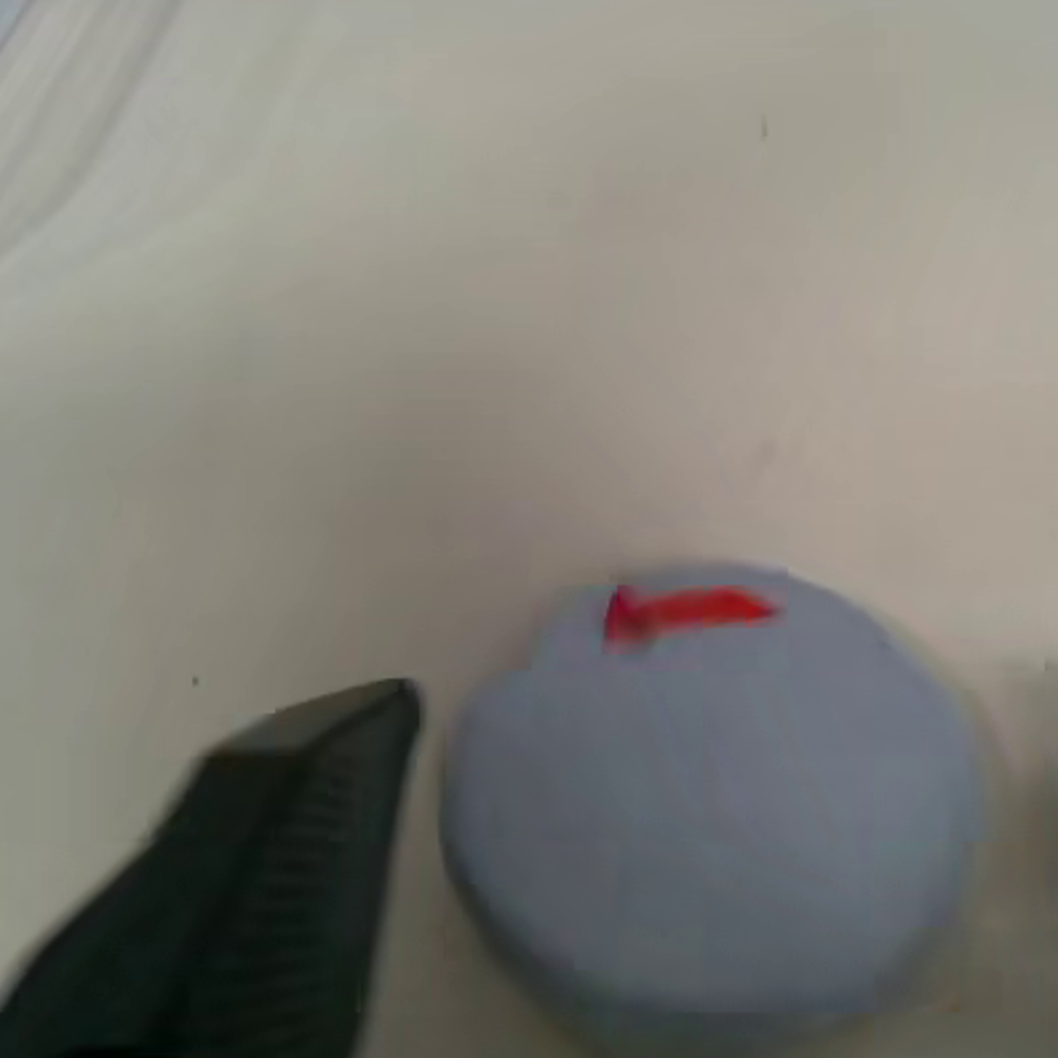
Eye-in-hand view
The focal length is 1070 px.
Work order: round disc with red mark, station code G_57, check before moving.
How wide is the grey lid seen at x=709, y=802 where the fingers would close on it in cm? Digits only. 4.6
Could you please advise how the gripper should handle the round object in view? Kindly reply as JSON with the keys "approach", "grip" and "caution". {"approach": "Come down from above with the jaws open on either side of its rim", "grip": "Close gently on opposite edges", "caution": "Avoid scraping the surface underneath"}
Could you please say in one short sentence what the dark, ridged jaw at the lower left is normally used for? It is normally used for gripping and holding objects.
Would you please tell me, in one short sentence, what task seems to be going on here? The gripper seems to be positioned to pick up or put down a round, flat object on a pale surface.
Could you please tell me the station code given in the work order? G_57
